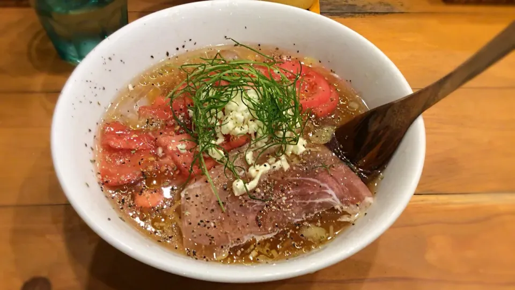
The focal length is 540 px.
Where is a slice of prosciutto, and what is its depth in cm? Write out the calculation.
Location: (273, 204)
Opposite edges: (183, 225), (358, 178)
Apparent size = √((358 − 183)² + (225 − 178)²) = 181 px
Physical size ≈ 9.4 cm
Depth = focal length × physical size / apparent size = 540 × 9.4 / 181 = 28.0 cm
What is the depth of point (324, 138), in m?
0.313
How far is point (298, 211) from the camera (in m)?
0.281
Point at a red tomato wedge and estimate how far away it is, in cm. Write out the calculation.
Location: (304, 84)
Opposite edges: (256, 66), (329, 99)
Apparent size = √((329 − 256)² + (99 − 66)²) = 80 px
Physical size ≈ 4.8 cm
Depth = focal length × physical size / apparent size = 540 × 4.8 / 80 = 32.4 cm
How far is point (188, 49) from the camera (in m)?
0.345
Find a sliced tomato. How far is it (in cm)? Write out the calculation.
Location: (124, 165)
Opposite edges: (98, 169), (154, 160)
Apparent size = √((154 − 98)² + (169 − 160)²) = 57 px
Physical size ≈ 3.1 cm
Depth = focal length × physical size / apparent size = 540 × 3.1 / 57 = 29.4 cm
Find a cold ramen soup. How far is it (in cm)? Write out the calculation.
Location: (231, 153)
Opposite edges: (96, 143), (370, 186)
Apparent size = √((370 − 96)² + (186 − 143)²) = 277 px
Physical size ≈ 14.9 cm
Depth = focal length × physical size / apparent size = 540 × 14.9 / 277 = 29.0 cm
